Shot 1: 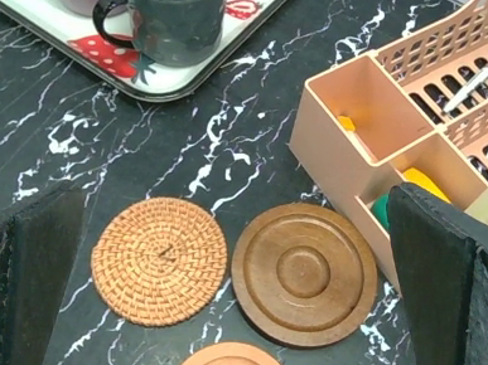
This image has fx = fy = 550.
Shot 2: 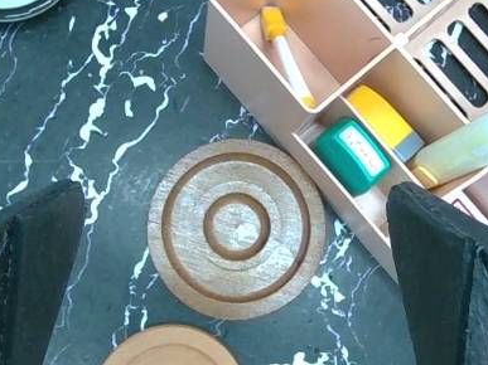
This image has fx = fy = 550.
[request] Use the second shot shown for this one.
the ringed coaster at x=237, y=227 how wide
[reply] Around 108 mm
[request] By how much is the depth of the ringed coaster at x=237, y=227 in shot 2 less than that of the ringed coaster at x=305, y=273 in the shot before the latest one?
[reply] 72 mm
